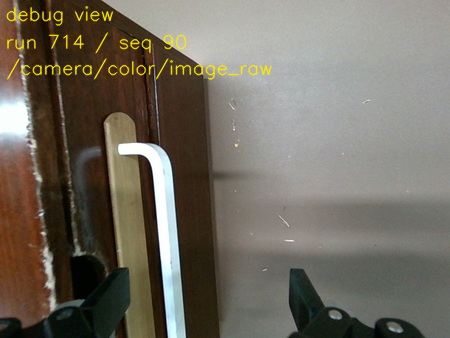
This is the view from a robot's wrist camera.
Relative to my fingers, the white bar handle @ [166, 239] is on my left.
